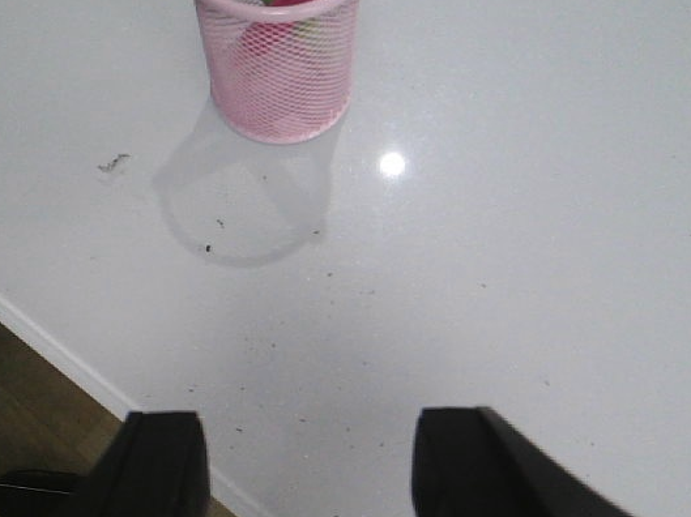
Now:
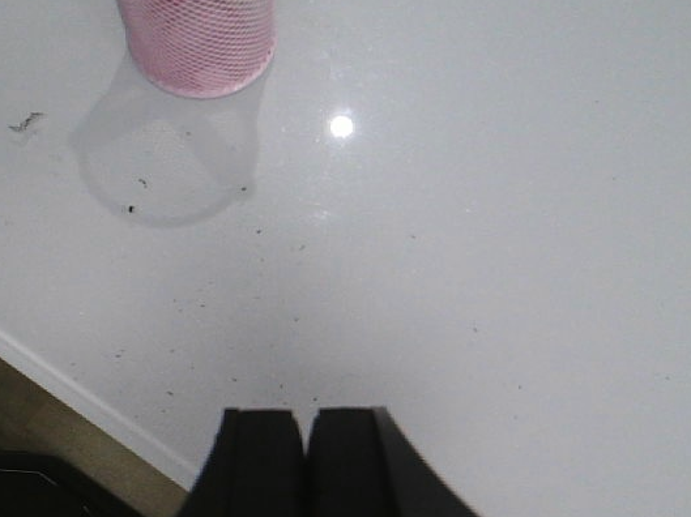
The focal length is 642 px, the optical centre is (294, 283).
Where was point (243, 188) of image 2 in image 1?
[316, 232]
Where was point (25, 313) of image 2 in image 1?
[105, 345]
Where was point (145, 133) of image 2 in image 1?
[224, 176]
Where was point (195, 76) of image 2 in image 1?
[274, 123]
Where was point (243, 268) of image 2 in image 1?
[313, 310]
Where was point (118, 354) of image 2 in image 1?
[190, 389]
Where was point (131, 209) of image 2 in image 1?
[208, 248]
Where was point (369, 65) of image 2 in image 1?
[441, 116]
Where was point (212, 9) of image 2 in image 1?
[297, 64]
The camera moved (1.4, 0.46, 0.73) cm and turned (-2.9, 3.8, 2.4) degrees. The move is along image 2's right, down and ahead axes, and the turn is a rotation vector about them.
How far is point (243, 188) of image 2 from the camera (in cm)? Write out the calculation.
Same point in image 1: (316, 232)
Lens distortion: small
Without the rotation = (316, 232) rotated by (2.9, -3.8, -2.4) degrees = (271, 199)
Disparity in x = 271 - 243 = 28 px
Pixels from centre = 271 - 294 = -23 px
Depth = (focal length * move right - pixels from centre * move ahead) / disparity = (642 * 1.4 - (-23) * 0.73) / 28 = (898.8 - (-16.79)) / 28 = 915.59 / 28 = 32.7 cm
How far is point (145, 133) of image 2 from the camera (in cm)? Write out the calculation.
Same point in image 1: (224, 176)
Lens distortion: small
Without the rotation = (224, 176) rotated by (2.9, -3.8, -2.4) degrees = (174, 145)
Disparity in x = 174 - 145 = 29 px
Pixels from centre = 174 - 294 = -120 px
Depth = (focal length * move right - pixels from centre * move ahead) / disparity = (642 * 1.4 - (-120) * 0.73) / 29 = (898.8 - (-87.6)) / 29 = 986.4 / 29 = 34.0 cm
